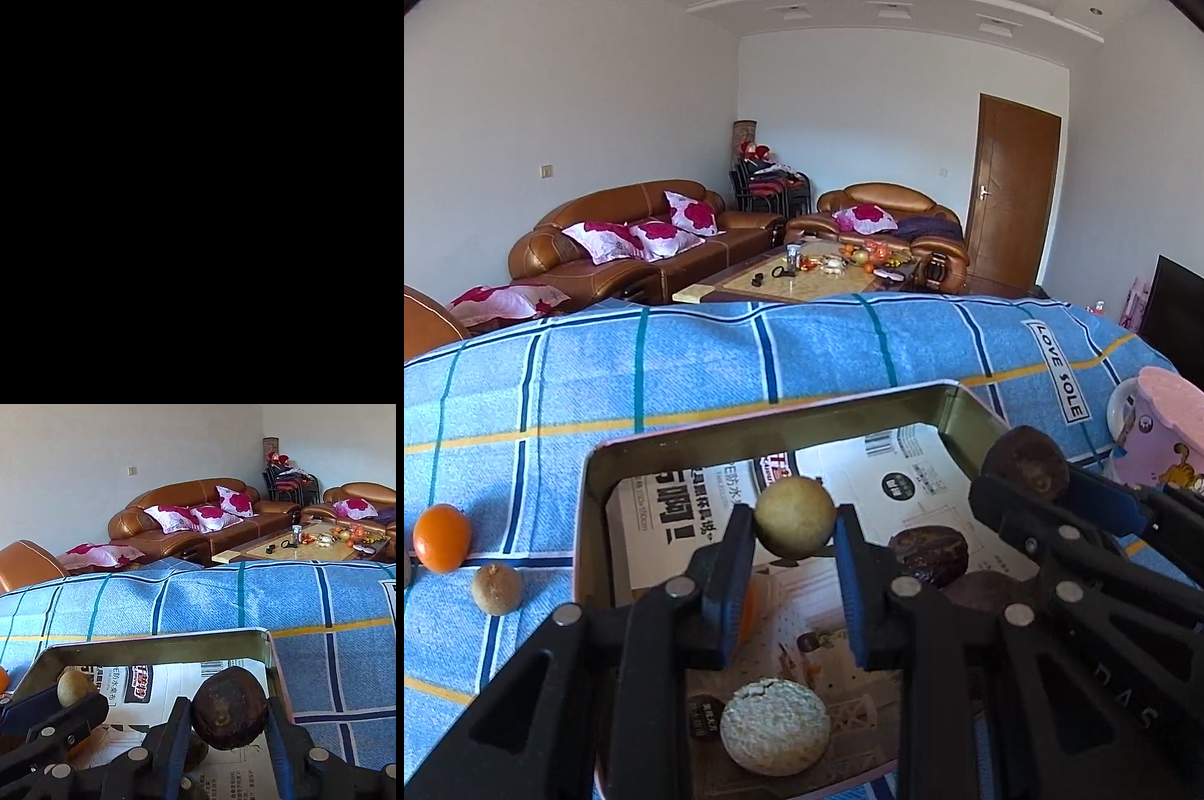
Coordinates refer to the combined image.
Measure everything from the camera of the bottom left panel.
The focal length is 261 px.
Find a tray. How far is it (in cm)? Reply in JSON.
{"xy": [155, 644], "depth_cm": 20.7}
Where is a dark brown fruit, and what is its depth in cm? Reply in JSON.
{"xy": [230, 714], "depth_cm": 10.6}
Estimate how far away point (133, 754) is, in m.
0.075
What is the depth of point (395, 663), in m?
0.187
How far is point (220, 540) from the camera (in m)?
2.093
